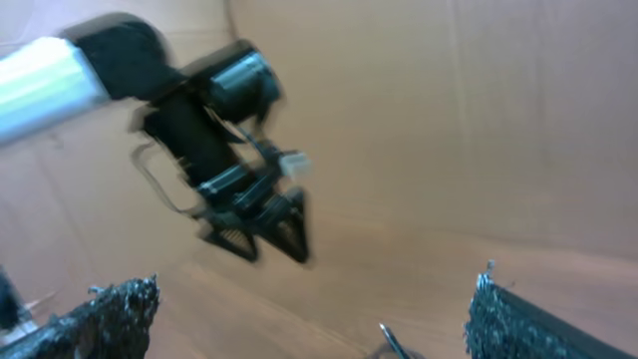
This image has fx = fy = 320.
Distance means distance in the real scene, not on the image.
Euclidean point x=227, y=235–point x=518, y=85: 0.546 m.
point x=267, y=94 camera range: 0.309 m.
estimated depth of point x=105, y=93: 0.262 m.
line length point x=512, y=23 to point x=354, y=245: 0.577 m.
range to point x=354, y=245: 0.840 m.
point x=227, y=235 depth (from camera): 0.367 m.
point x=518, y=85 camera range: 0.563 m.
